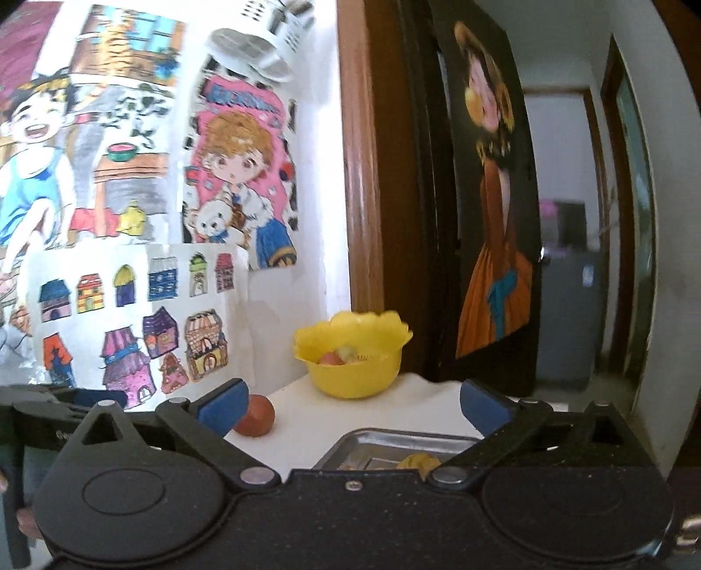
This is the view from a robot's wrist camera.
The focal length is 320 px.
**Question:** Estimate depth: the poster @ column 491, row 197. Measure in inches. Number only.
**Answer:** 39.6

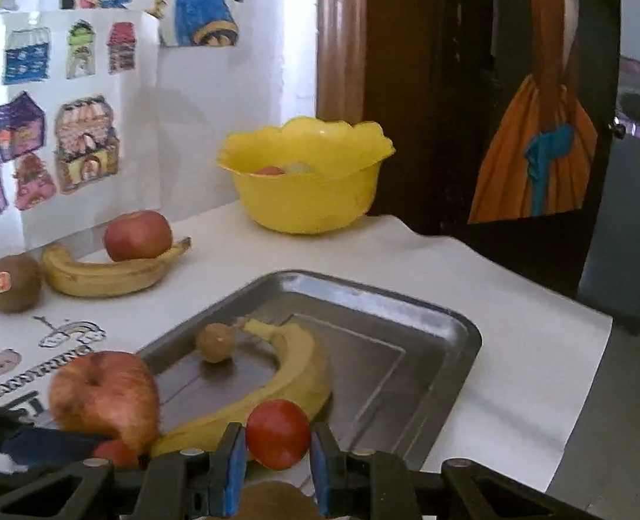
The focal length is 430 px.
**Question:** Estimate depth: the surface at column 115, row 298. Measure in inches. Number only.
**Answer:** 15.2

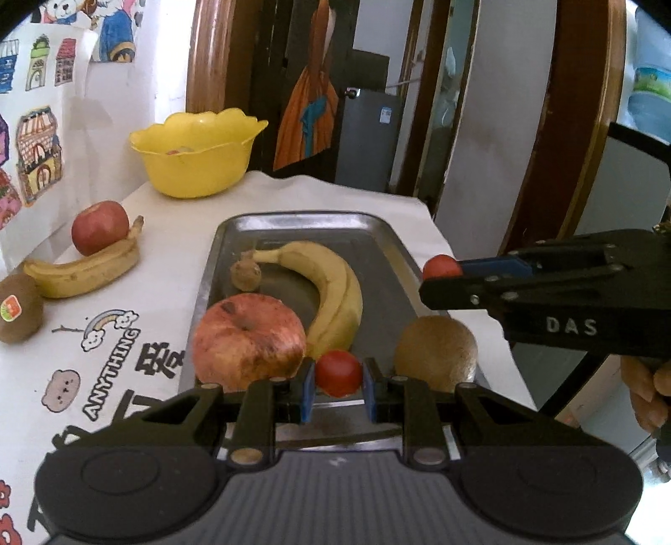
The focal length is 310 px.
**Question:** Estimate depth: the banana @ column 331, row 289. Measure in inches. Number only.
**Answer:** 9.4

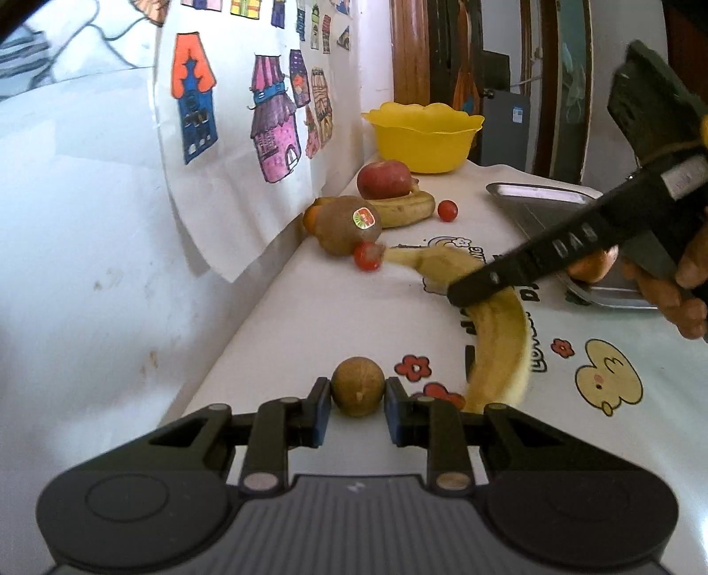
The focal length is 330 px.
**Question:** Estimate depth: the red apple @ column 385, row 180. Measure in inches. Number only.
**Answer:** 14.9

